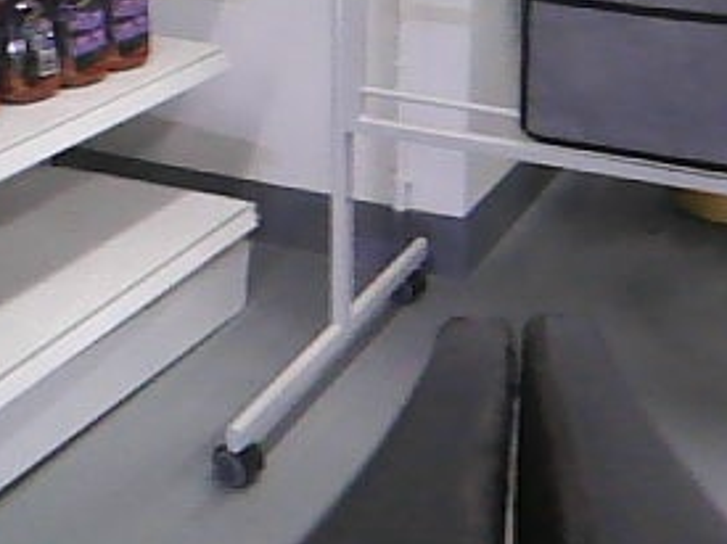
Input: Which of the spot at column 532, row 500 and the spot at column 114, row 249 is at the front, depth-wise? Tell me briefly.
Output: Looks like the spot at column 532, row 500.
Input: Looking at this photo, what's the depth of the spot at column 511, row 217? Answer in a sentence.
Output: I'd say 7.8 feet.
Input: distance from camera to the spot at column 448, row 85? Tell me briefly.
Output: Close to 6.7 feet.
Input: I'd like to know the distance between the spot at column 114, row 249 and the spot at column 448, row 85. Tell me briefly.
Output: About 1.8 feet apart.
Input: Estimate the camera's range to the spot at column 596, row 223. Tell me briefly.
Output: Somewhere near 7.9 feet.
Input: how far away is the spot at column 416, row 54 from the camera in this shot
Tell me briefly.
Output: Somewhere near 6.7 feet.
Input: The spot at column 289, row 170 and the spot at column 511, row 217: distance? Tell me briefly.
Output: Roughly 1.4 feet in a straight line.
